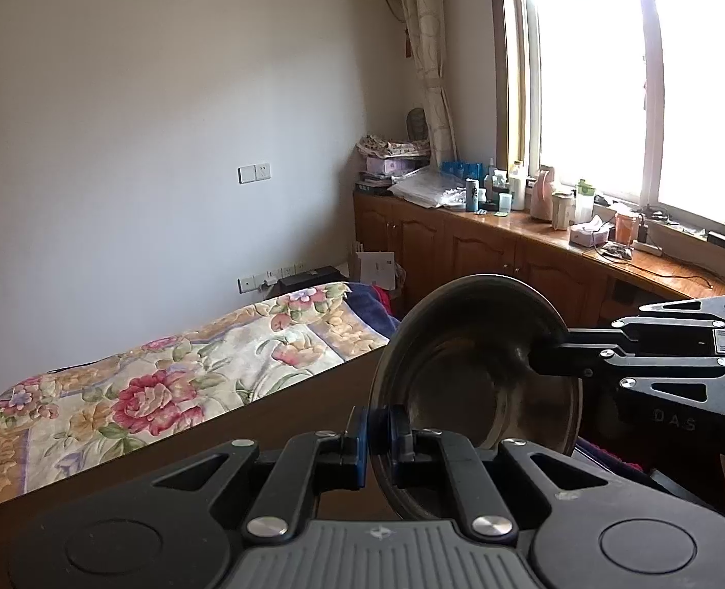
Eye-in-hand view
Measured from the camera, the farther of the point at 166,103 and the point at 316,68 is the point at 316,68.
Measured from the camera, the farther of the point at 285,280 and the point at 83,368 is the point at 285,280.
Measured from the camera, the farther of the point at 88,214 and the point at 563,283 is the point at 88,214.
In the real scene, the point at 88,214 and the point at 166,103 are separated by 2.0 feet, point to point.
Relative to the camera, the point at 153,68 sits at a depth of 4.4 feet.
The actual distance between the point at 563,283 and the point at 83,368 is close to 5.4 feet.
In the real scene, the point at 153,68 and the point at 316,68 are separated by 2.7 feet, point to point.
